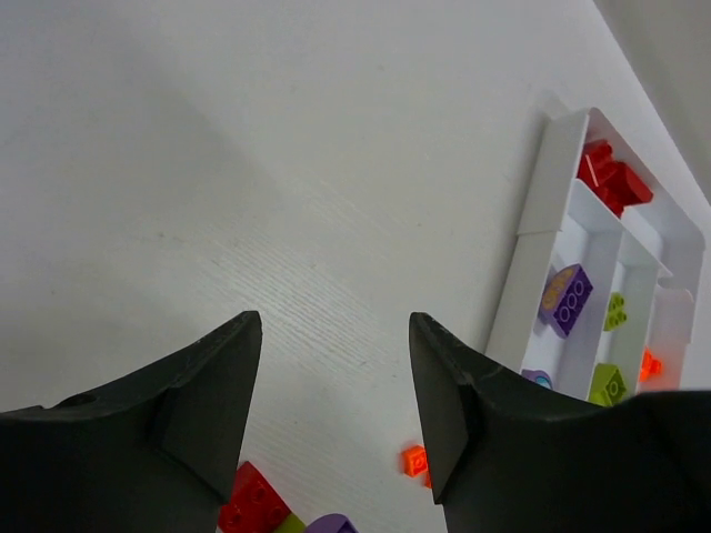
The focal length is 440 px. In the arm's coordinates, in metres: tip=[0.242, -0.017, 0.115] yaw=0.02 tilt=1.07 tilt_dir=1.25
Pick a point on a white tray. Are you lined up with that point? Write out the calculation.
White tray: pixel (646, 255)
Spot straight below the gripper: (239, 316)
Error right in the picture ≈ 0.406 m
Error up in the picture ≈ 0.057 m
Picture right, in the arm's axes = (cos(yaw), sin(yaw)) = (cos(0.02), sin(0.02)) = (1.000, 0.020)
Picture up, in the arm's axes = (-sin(yaw), cos(yaw)) = (-0.020, 1.000)
Move = error right * picture right + error up * picture up = 0.406 * (1.000, 0.020) + 0.057 * (-0.020, 1.000) = (0.405, 0.065) m
New position = tip + move = (0.242, -0.017) + (0.405, 0.065) = (0.647, 0.048) m
Distance to move = sqrt(0.405^2 + 0.065^2) = 0.410 m
Lined up (within 0.02 m)? 0.410 >= 0.02, so no
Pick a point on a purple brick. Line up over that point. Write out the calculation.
Purple brick: pixel (567, 294)
Spot straight below the gripper: (239, 316)
Error right in the picture ≈ 0.282 m
Error up in the picture ≈ 0.016 m
Picture right, in the arm's axes = (cos(yaw), sin(yaw)) = (cos(0.02), sin(0.02)) = (1.000, 0.020)
Picture up, in the arm's axes = (-sin(yaw), cos(yaw)) = (-0.020, 1.000)
Move = error right * picture right + error up * picture up = 0.282 * (1.000, 0.020) + 0.016 * (-0.020, 1.000) = (0.282, 0.022) m
New position = tip + move = (0.242, -0.017) + (0.282, 0.022) = (0.524, 0.005) m
Distance to move = sqrt(0.282^2 + 0.022^2) = 0.283 m
Lined up already (within 0.02 m)? 0.283 >= 0.02, so no
